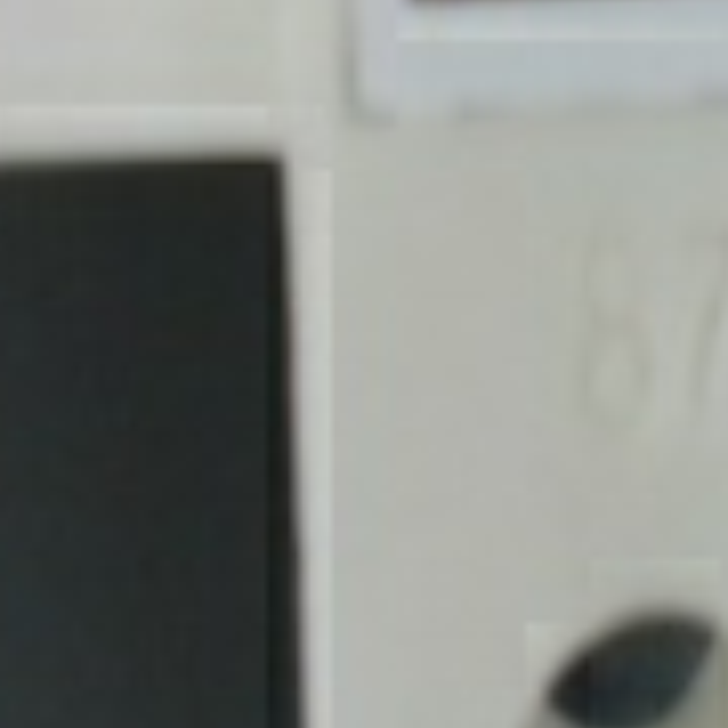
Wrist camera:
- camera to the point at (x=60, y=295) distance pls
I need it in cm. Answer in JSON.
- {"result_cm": 15.5}
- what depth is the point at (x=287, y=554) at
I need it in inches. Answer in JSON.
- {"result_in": 6.1}
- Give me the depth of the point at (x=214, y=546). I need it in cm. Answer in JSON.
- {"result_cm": 15.6}
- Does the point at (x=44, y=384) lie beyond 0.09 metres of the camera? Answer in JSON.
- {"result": true}
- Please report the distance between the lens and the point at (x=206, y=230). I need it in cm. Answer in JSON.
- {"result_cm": 15.2}
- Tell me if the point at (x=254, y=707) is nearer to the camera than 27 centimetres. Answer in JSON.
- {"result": true}
